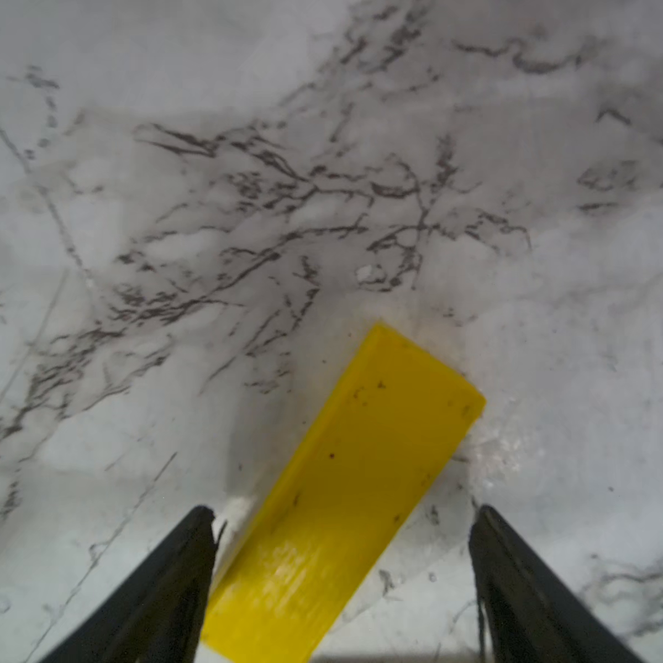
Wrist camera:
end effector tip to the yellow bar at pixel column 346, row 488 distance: 1.3cm
